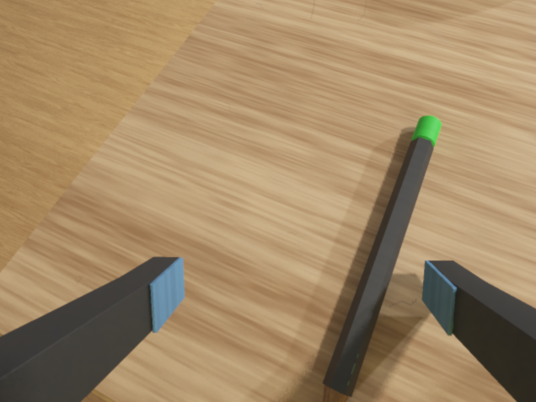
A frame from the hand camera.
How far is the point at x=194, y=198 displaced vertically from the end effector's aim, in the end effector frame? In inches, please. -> up 1.0
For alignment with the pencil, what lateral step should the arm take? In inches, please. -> right 1.2
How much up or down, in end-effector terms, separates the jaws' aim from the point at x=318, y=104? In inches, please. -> up 2.8
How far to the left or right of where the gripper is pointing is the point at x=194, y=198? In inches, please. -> left 2.0
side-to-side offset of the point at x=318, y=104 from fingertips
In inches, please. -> right 0.3
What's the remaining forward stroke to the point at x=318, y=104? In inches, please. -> 2.4
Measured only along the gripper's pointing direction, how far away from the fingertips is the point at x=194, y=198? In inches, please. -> 1.4
